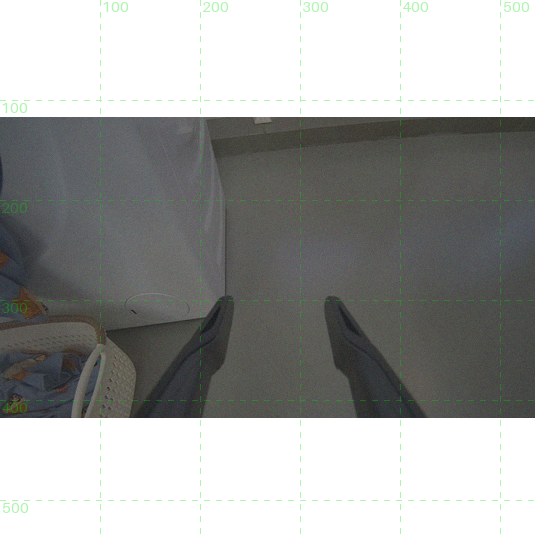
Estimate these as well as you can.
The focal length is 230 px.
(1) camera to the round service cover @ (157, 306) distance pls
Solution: 17.1 inches
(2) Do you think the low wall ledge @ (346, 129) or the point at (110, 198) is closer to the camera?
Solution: the point at (110, 198)
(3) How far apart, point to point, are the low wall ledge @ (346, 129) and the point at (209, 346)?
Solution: 40.9 inches
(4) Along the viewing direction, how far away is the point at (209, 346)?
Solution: 2.9 inches
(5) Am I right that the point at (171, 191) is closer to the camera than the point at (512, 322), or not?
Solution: yes
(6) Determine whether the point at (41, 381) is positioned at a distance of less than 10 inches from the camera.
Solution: no
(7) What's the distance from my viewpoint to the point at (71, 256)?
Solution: 12.2 inches
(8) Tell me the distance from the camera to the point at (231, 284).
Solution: 21.6 inches
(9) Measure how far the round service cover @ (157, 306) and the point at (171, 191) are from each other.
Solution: 9.8 inches
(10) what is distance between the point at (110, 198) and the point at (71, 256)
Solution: 5.0 inches
